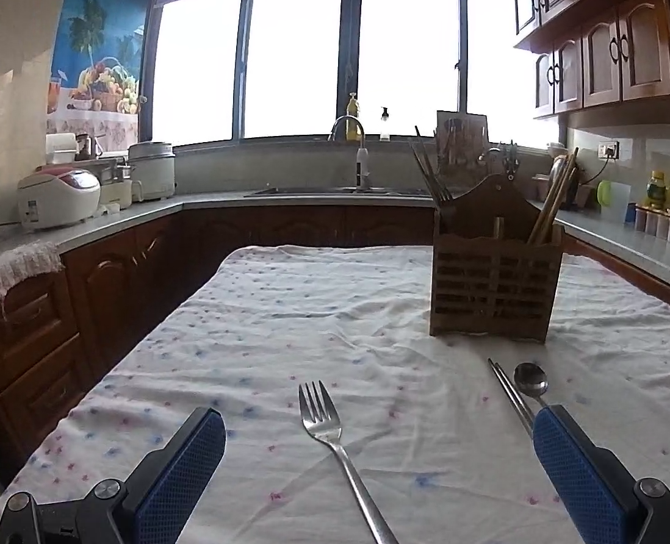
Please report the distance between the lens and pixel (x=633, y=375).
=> 294mm
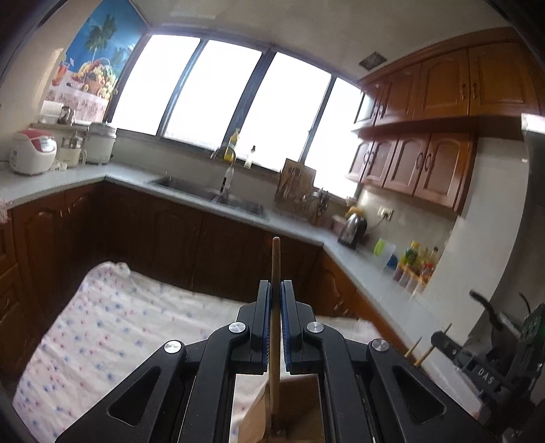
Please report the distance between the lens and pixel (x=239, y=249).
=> 1180mm
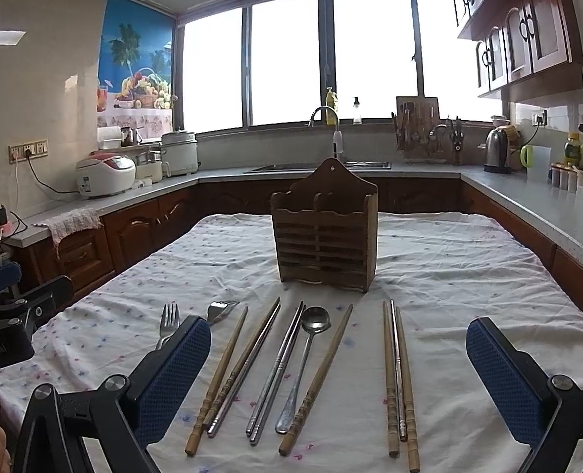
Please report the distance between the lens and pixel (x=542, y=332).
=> 247mm
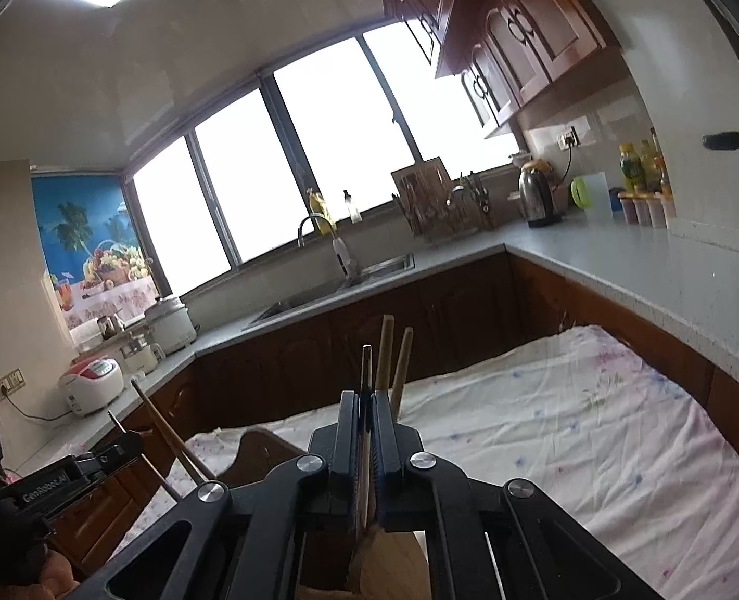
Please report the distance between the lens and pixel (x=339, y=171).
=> 1802mm
